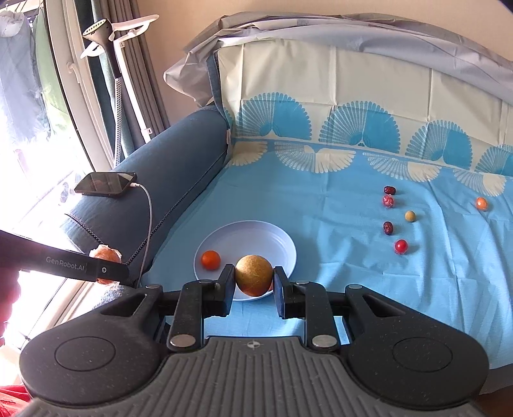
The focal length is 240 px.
Prompt: teleop here, will the small orange fruit at (211,259) fit between the pads at 0.074 m open?
Response: Yes

Prompt: Okay, the small red fruit at (401,245) versus the garment steamer at (95,48): which one's closer to the camera?
Response: The small red fruit

